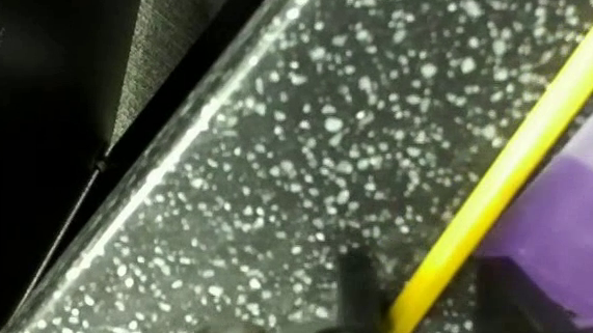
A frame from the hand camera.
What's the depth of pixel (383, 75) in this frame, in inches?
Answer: roughly 6.0 inches
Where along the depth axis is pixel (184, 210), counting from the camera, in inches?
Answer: roughly 6.4 inches
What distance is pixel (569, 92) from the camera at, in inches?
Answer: roughly 5.9 inches
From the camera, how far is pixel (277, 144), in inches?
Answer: roughly 6.2 inches
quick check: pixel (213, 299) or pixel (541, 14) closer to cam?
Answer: pixel (541, 14)
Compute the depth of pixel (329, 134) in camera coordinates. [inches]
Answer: roughly 6.2 inches
